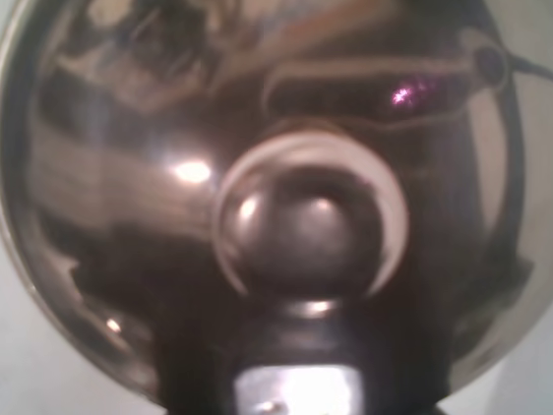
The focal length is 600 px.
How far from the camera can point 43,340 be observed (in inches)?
10.62

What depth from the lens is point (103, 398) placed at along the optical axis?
31.7cm

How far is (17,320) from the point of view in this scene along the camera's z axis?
0.834 ft

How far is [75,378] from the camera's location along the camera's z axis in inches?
11.63

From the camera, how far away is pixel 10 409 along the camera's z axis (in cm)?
28.2

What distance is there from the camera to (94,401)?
1.030 feet

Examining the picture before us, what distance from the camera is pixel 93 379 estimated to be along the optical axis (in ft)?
0.998

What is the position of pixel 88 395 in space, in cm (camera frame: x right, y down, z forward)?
(-9.6, 9.6, 30.8)

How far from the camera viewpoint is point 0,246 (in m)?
0.229

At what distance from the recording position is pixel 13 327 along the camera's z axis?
0.839 feet
